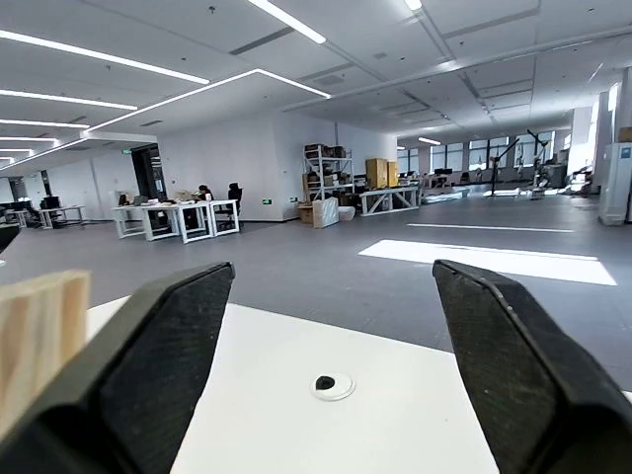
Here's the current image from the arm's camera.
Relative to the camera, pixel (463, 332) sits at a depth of 81 mm.
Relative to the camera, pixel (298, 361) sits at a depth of 444 mm.
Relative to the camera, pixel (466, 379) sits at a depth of 82 mm.
